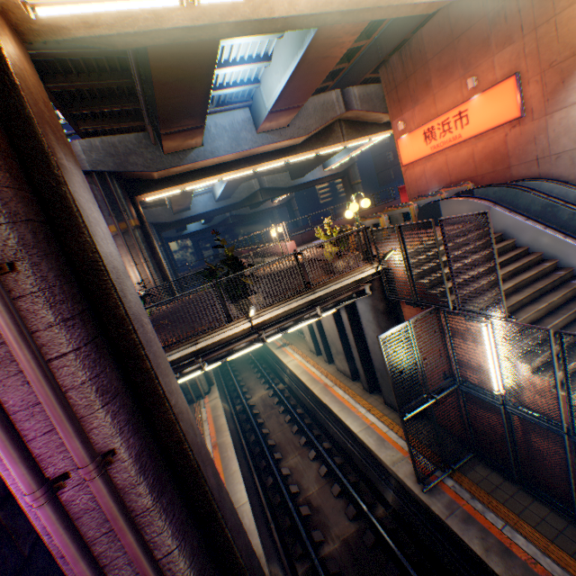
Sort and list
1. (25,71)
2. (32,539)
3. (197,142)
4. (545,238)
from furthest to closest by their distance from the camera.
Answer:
(197,142) > (545,238) > (32,539) > (25,71)

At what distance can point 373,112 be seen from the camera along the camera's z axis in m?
19.6

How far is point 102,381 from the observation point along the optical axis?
3.69m

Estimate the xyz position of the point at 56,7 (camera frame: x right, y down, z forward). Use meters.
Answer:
(-3.45, -4.18, 4.29)

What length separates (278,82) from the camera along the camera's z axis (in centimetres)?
1280

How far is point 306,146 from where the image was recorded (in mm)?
19688

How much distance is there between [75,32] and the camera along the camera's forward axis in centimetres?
488

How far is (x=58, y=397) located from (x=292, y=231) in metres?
47.7

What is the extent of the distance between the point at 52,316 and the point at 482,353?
882cm

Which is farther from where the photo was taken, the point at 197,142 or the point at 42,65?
the point at 197,142

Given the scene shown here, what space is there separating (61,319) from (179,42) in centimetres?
700

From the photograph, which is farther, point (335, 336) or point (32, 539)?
point (335, 336)

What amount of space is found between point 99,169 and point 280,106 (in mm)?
9667

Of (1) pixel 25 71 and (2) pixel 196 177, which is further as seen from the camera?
(2) pixel 196 177

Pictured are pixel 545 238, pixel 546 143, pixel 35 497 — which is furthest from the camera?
pixel 546 143

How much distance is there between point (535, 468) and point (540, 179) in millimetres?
10839

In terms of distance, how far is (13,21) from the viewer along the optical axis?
4.34 meters

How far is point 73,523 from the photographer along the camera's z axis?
338 centimetres

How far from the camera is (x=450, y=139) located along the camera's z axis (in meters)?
14.5

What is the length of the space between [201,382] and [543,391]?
1644 centimetres

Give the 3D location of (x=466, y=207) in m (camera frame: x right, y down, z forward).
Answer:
(6.55, -2.95, 10.55)

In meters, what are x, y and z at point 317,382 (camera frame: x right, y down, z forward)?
(1.56, 5.02, 15.37)

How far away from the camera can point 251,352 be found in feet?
83.5
